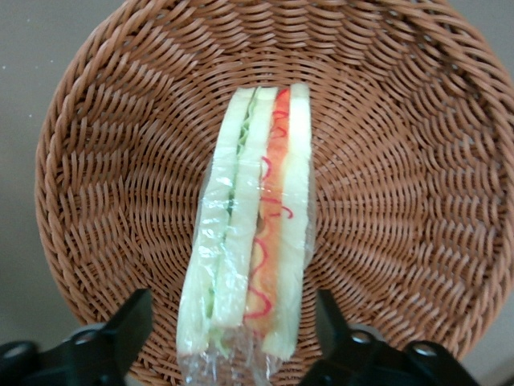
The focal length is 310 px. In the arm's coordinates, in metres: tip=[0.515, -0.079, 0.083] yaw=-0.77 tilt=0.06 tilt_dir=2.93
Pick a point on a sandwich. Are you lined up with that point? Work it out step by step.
Sandwich: pixel (249, 241)
Going straight down, the gripper lands at: (236, 297)
Offset right in the picture ≈ 0.009 m
Offset up in the picture ≈ 0.038 m
Picture right, in the arm's axes = (cos(yaw), sin(yaw)) = (cos(-0.77), sin(-0.77)) = (0.718, -0.696)
Picture up, in the arm's axes = (-sin(yaw), cos(yaw)) = (0.696, 0.718)
Move = offset right · picture right + offset up · picture up = 0.009 · (0.718, -0.696) + 0.038 · (0.696, 0.718) = (0.033, 0.021) m
Target = tip + move = (0.515, -0.079) + (0.033, 0.021) = (0.548, -0.058) m
Distance to move = √(0.033² + 0.021²) = 0.039 m
Lined up (within 0.02 m)? 0.039 ≥ 0.02, so no
